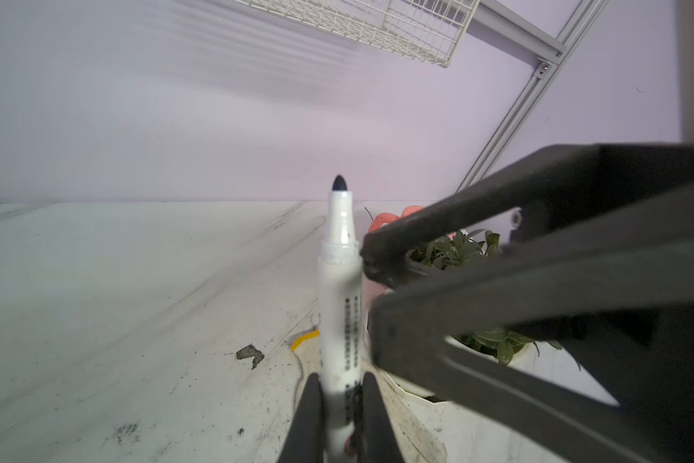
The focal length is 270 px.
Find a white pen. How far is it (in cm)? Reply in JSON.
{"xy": [340, 265], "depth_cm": 7.5}
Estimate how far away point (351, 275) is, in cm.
7.6
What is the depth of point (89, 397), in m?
0.252
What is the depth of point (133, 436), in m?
0.244
